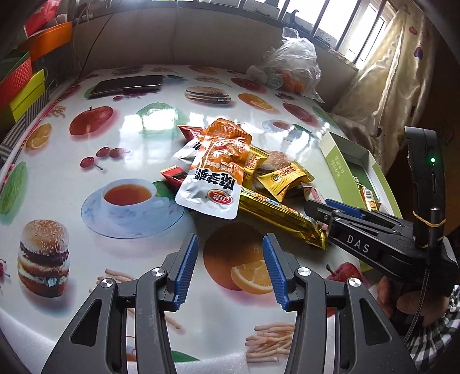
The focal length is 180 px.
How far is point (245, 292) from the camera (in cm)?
13.6
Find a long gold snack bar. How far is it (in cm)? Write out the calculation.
Location: (304, 227)
Endpoints: (279, 227), (289, 207)
Span in the image = √((289 − 279)² + (227 − 207)²) = 22 px
Actual span ≈ 2.2 cm
Depth = focal length × actual span / span in the image = 180 × 2.2 / 22 = 18.0 cm
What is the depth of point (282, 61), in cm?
37.1
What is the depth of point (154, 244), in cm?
14.0
